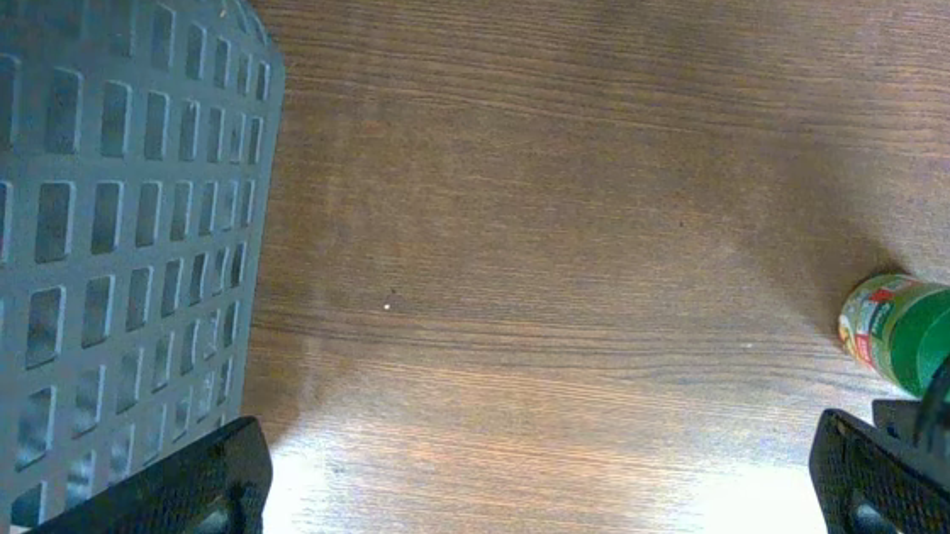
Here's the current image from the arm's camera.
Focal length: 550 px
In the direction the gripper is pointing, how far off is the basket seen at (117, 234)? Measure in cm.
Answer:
12.9 centimetres
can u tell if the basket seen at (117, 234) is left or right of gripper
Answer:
left
